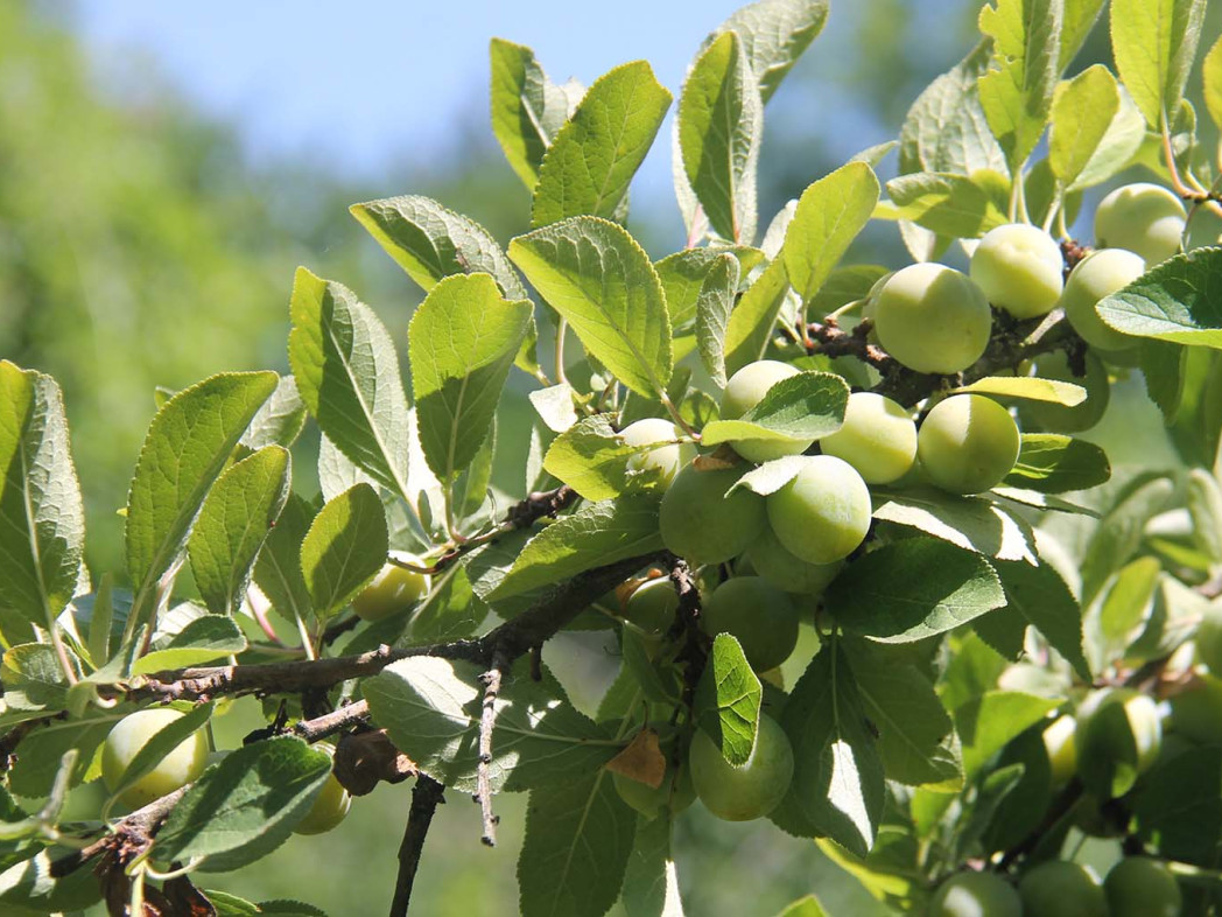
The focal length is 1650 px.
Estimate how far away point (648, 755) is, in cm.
32.2
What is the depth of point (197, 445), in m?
0.304
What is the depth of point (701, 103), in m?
0.360
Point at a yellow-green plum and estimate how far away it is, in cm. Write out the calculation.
Position in the image: (932, 320)
Endpoints: (876, 294), (987, 343)
Apparent size = sqrt((987 - 876)^2 + (343 - 294)^2) = 121 px
Actual size ≈ 2.4 cm
Distance from the camera = focal length * actual size / apparent size = 1650 * 2.4 / 121 = 32.7 cm
